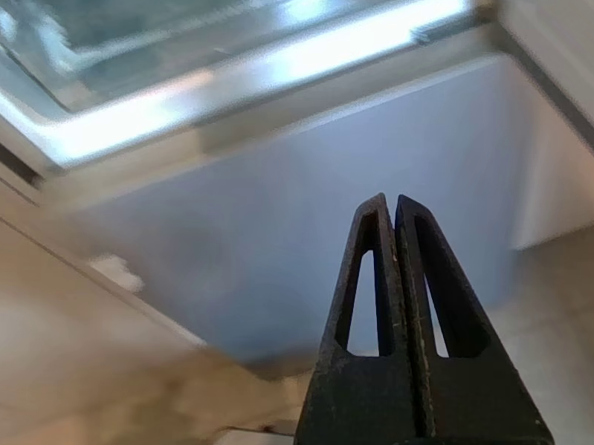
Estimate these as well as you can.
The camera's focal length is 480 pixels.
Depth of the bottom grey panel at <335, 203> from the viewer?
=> 66.5 cm from the camera.
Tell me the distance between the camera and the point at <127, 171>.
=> The camera is 57.4 cm from the point at <127, 171>.
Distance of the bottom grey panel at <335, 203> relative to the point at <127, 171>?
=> About 26.1 cm.
